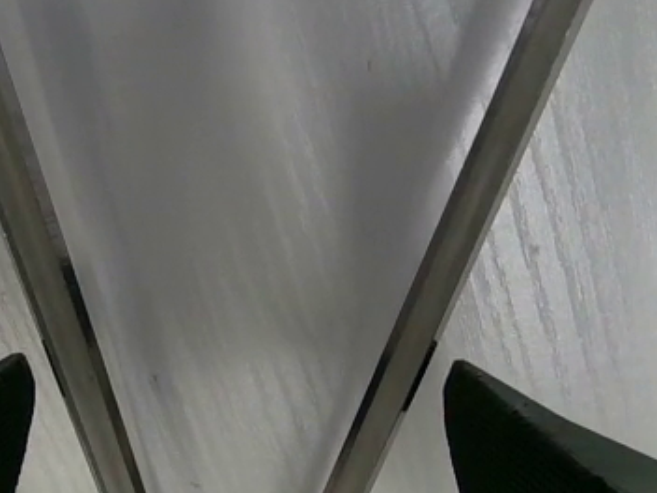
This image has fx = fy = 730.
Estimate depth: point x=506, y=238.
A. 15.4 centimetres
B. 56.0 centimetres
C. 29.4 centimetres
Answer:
A
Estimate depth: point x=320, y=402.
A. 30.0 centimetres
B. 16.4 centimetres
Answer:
B
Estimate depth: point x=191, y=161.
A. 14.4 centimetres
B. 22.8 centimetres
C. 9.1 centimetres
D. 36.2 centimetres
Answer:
A
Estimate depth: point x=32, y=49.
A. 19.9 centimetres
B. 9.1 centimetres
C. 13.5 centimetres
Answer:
C
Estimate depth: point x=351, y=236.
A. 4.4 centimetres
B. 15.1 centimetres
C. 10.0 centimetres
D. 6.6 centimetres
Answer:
B
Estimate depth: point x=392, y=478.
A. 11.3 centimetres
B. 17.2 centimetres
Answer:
B
